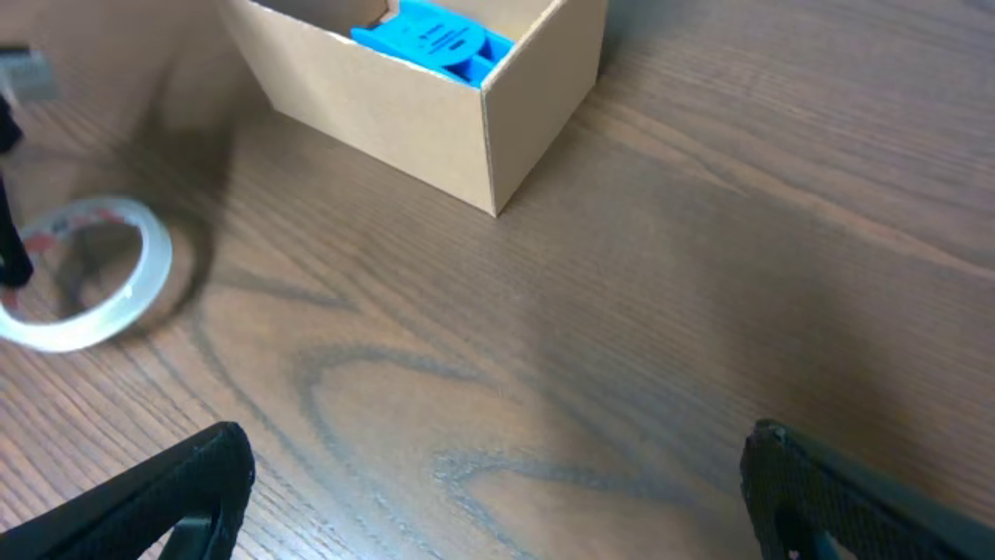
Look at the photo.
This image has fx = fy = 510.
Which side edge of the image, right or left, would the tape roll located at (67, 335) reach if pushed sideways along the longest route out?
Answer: right
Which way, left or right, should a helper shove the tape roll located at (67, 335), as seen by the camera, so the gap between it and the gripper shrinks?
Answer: right
